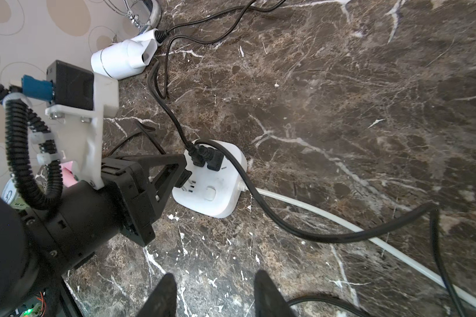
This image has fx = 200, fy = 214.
- Is the white socket block at 209,193 still farther away than 11 in along the line the tool tip is pointing?
= Nope
- Estimate how far the white socket block at 209,193 sits to the left or right of the gripper tips. (Unit: inches) Count left as positive.
= +0.3
